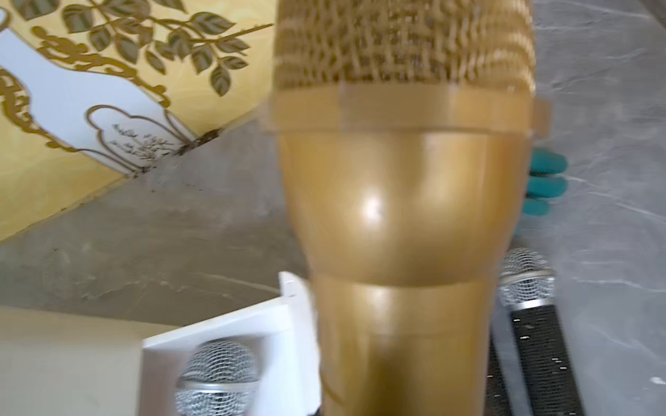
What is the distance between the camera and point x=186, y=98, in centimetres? 50.8 cm
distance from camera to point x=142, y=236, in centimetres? 51.8 cm
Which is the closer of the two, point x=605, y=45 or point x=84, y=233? point x=605, y=45
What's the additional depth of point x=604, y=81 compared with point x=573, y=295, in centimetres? 5.5 cm
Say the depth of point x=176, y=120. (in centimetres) 53.4 cm
